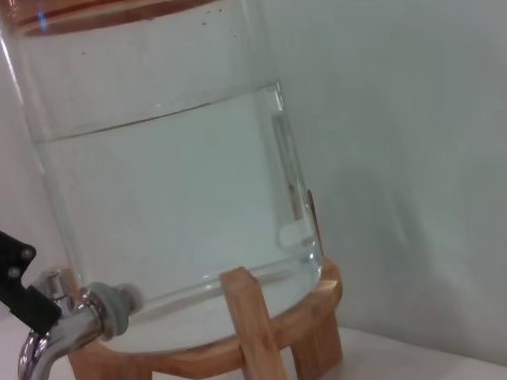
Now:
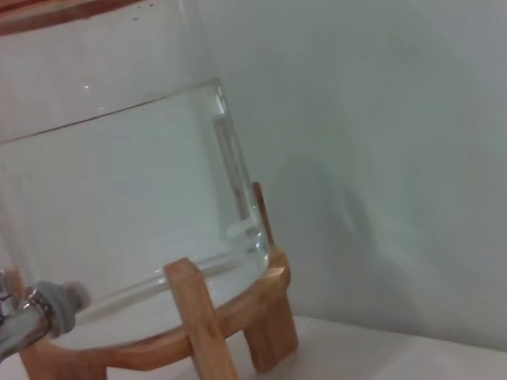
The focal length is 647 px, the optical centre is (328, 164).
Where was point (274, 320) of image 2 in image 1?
[320, 332]
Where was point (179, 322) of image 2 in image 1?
[232, 332]
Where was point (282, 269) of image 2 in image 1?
[335, 282]
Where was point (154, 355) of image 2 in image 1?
[206, 364]
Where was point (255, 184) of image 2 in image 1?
[308, 192]
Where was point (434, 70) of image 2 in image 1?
[501, 83]
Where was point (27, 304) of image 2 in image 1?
[81, 305]
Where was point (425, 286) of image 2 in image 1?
[478, 306]
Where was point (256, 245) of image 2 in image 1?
[310, 256]
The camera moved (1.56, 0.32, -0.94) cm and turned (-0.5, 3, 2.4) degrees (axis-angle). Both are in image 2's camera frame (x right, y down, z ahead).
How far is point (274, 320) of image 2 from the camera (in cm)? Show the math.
Same point in image 1: (320, 332)
Lens distortion: small
Without the rotation = (320, 332) rotated by (0.5, -3, -2.4) degrees = (293, 327)
Shift in x = 293 - 274 = 19 px
Pixels from centre = 293 - 328 = -35 px
Depth = (focal length * move right - pixels from centre * move ahead) / shift = (647 * 1.56 - (-35) * (-0.94)) / 19 = (1009.32 - 32.9) / 19 = 976.42 / 19 = 51.4 cm
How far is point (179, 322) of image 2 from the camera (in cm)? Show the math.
Same point in image 1: (232, 332)
Lens distortion: small
Without the rotation = (232, 332) rotated by (0.5, -3, -2.4) degrees = (204, 332)
Shift in x = 204 - 179 = 25 px
Pixels from centre = 204 - 328 = -124 px
Depth = (focal length * move right - pixels from centre * move ahead) / shift = (647 * 1.56 - (-124) * (-0.94)) / 25 = (1009.32 - 116.56) / 25 = 892.76 / 25 = 35.7 cm
